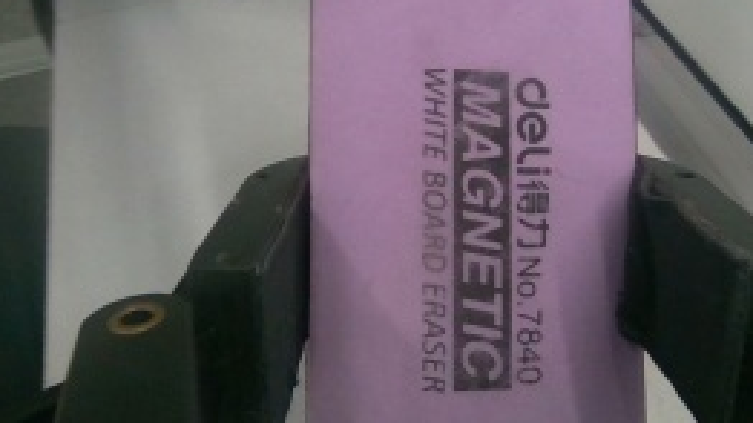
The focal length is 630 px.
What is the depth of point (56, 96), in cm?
22.1
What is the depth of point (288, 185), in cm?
8.6
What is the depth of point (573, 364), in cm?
8.7
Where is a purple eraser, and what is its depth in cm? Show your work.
Location: (475, 366)
Endpoints: (311, 187), (627, 187)
Apparent size = 627 − 311 = 316 px
Physical size ≈ 4.5 cm
Depth = focal length × physical size ÷ apparent size = 630 × 4.5 ÷ 316 = 9.0 cm
